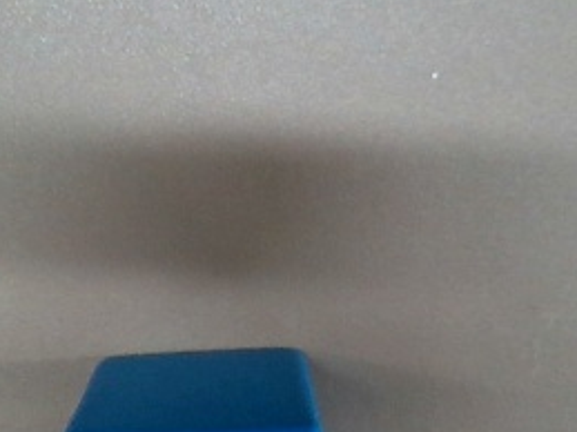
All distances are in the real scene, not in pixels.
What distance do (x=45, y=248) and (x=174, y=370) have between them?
1.62 inches

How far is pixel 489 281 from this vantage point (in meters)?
0.204

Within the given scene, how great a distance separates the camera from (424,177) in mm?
199

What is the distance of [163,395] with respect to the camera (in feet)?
0.582

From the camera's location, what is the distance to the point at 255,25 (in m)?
0.191

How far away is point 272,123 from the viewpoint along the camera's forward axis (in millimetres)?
195

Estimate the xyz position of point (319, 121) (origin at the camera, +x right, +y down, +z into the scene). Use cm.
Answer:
(0.7, -2.1, 19.5)

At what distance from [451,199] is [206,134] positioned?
0.057m

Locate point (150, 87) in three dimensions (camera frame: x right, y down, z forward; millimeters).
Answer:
(-31, -28, 192)

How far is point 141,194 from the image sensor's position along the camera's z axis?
0.195m

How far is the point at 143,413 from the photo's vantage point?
0.168 meters

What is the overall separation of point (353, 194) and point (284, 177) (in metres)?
0.016

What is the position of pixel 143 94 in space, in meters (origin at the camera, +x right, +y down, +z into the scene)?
(-0.032, -0.027, 0.192)

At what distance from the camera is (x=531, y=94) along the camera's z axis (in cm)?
19.8

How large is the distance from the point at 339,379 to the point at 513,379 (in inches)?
1.66

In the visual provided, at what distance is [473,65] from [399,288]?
52mm

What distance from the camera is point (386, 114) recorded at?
0.644ft

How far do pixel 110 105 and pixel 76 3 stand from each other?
0.023 m
